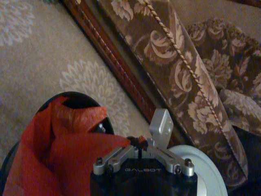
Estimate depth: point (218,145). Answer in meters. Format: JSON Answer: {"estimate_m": 0.765}
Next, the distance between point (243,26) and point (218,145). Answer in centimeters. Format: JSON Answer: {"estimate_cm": 106.8}
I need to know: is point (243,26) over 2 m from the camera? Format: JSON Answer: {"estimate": false}
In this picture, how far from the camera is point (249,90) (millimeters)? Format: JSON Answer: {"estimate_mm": 1264}
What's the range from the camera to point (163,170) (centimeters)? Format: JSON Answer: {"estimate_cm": 13.1}
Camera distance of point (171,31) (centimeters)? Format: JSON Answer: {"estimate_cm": 58.0}
